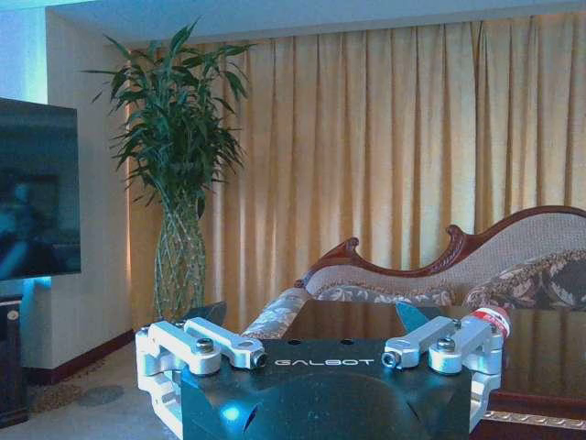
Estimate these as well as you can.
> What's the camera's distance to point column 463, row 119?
The depth is 248 cm.
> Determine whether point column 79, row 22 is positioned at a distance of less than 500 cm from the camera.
Yes
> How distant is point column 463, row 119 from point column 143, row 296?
About 278 cm.
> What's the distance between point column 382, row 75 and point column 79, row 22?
Roughly 206 cm.
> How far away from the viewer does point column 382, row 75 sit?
Point column 382, row 75 sits about 259 cm away.
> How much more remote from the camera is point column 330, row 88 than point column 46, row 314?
46 cm.
